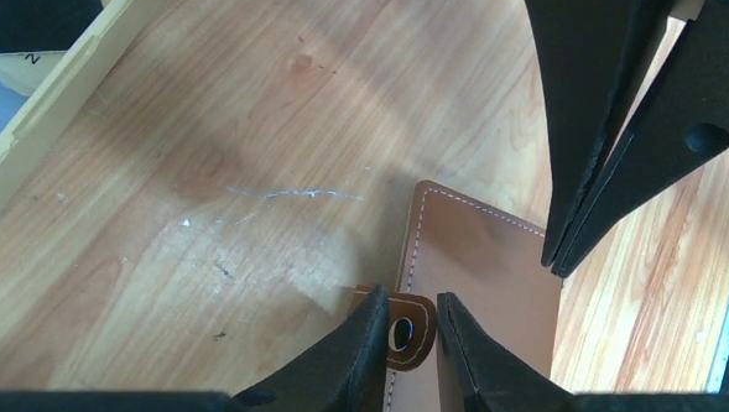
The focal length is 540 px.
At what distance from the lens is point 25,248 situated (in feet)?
0.45

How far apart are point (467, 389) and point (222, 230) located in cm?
10.3

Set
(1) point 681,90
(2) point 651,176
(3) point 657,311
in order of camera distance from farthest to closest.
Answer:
(3) point 657,311, (2) point 651,176, (1) point 681,90

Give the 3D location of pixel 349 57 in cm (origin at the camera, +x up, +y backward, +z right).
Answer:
(5.2, -19.0, -0.5)

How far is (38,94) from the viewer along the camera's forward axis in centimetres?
10.6

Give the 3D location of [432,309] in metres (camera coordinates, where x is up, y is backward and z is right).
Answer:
(-0.029, -0.145, 0.019)

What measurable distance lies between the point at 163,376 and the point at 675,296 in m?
0.24

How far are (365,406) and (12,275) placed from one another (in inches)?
3.88

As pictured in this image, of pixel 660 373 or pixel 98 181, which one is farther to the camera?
pixel 660 373

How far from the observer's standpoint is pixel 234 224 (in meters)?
0.16

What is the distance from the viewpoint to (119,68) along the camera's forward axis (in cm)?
15.5

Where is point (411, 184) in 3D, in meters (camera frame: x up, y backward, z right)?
(0.008, -0.195, 0.017)

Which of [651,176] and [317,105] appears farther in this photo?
[317,105]

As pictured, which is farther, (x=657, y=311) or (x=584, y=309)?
(x=657, y=311)

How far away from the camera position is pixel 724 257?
29.0 cm

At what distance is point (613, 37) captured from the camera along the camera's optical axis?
0.270 feet

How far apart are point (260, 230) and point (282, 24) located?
2.69 inches

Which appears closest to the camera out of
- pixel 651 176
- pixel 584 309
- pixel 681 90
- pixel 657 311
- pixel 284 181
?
pixel 681 90

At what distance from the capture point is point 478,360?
90 millimetres

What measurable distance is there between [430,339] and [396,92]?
9.5 centimetres

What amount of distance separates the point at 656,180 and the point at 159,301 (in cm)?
12.9

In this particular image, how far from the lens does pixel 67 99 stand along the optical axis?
0.392ft

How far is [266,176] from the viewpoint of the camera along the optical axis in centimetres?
17.0
